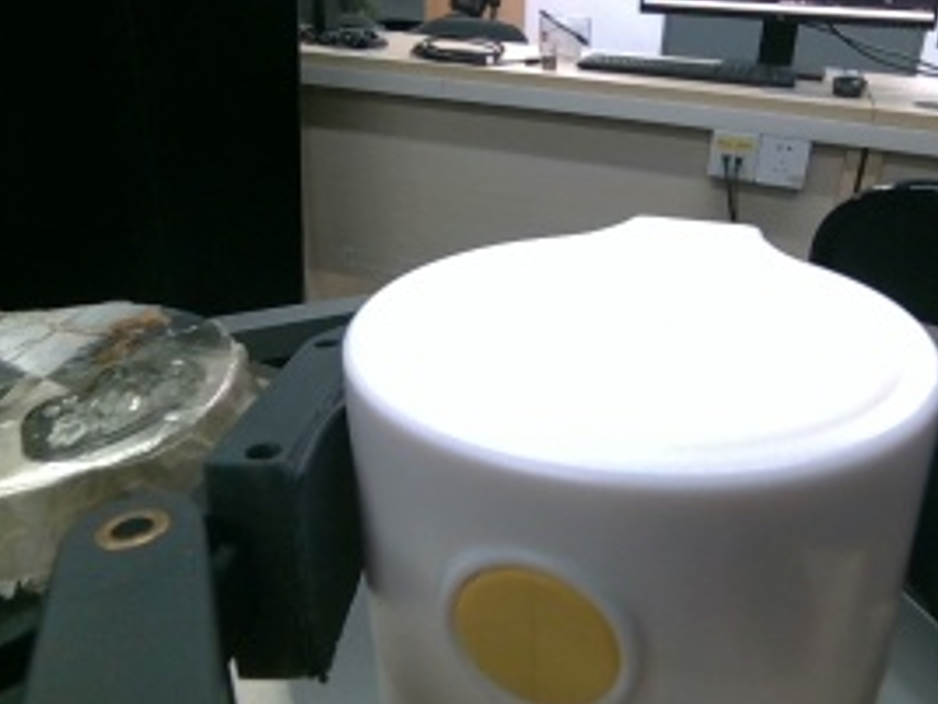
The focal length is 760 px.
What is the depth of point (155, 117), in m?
1.37
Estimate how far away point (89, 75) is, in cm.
131.5
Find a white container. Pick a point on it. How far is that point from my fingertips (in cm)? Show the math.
Where the fingertips would meet: at (608, 370), depth ≈ 11.2 cm
White container: at (645, 401), depth ≈ 6.7 cm
Ahead = object depth - fingertip depth = 6.7 - 11.2 = -4.5 cm
Right of the fingertips ≈ 0.0 cm
Down from the fingertips ≈ 0.0 cm
Total distance = √(ahead² + right² + down²) = √((-4.5)² + 0.0² + 0.0²) = 4.5 cm
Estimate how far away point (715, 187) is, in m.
1.43
